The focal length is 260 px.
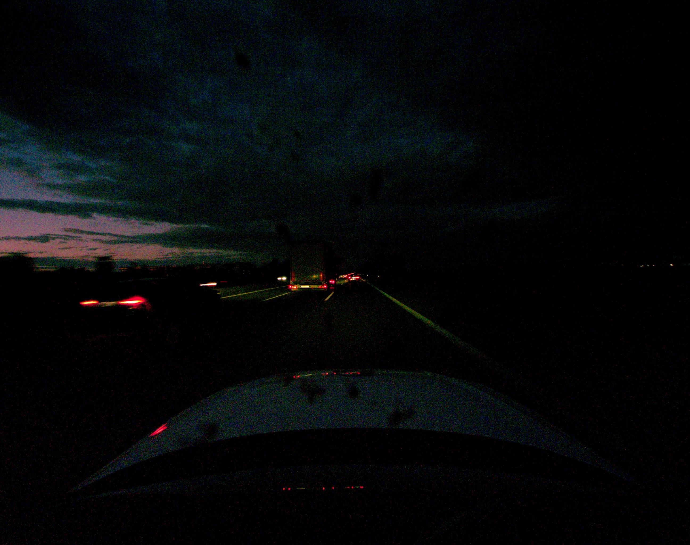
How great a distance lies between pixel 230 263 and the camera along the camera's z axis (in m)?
71.0

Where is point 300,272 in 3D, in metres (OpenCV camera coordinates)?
(-3.34, 0.10, 17.62)

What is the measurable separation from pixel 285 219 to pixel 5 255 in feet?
102

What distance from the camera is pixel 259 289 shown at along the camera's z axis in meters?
25.4

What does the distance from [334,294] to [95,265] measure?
33417 millimetres

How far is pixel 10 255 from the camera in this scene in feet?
85.0

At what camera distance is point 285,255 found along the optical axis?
57.1ft

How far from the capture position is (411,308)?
10.6 metres

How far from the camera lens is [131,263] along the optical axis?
4005 centimetres

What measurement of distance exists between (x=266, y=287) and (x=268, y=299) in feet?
42.3

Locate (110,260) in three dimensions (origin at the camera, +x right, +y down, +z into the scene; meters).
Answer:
(-29.65, -1.25, 31.98)

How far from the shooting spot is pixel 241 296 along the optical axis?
17.9 metres

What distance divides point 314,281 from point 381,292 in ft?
17.1

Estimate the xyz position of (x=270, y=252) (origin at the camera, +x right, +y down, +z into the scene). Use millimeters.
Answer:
(-5357, -1242, 17468)

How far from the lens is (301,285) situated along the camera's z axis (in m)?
17.7

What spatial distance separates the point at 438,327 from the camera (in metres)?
7.04

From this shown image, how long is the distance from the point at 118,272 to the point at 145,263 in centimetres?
496
